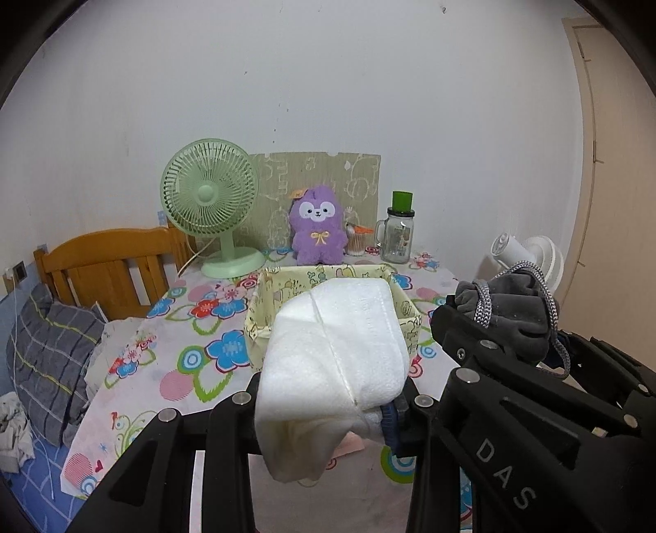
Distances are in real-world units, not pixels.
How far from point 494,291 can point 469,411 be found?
0.08 meters

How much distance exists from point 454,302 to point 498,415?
86 millimetres

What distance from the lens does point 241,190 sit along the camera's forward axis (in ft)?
1.51

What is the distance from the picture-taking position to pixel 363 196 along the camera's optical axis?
2.299 feet

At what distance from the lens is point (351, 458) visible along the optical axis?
0.21 metres

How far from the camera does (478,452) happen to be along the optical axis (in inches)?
1.57

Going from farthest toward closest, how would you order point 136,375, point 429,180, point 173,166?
point 429,180
point 173,166
point 136,375

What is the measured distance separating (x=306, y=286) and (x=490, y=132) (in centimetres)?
81.9

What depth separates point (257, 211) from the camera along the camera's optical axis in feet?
2.24

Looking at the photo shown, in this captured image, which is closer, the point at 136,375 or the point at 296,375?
the point at 296,375

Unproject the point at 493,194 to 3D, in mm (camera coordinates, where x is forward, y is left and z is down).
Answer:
(726, -583, -331)

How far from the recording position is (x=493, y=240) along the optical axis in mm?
813

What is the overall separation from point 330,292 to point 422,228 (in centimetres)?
74.9

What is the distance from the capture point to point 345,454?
0.715 feet

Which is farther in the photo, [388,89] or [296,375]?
[388,89]

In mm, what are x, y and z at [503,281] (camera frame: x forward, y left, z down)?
(105, -86, -2)

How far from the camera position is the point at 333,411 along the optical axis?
69 mm

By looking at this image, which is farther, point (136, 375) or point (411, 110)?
point (411, 110)

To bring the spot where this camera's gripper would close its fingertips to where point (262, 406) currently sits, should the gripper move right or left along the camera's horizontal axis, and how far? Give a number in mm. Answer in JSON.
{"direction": "left", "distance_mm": 19}

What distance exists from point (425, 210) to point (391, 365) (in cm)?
76.1

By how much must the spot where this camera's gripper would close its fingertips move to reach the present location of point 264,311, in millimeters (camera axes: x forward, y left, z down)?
(194, 87, -1)

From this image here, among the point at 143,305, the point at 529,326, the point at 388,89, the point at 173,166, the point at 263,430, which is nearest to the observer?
the point at 263,430

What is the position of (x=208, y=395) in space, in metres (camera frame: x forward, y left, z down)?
(0.274, 0.157, 0.140)

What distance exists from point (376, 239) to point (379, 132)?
32.1 cm

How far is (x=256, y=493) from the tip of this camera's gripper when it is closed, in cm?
18.2

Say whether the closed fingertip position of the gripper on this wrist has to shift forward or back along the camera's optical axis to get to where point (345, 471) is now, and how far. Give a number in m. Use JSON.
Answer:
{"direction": "forward", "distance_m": 0.070}

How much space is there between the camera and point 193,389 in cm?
27.9
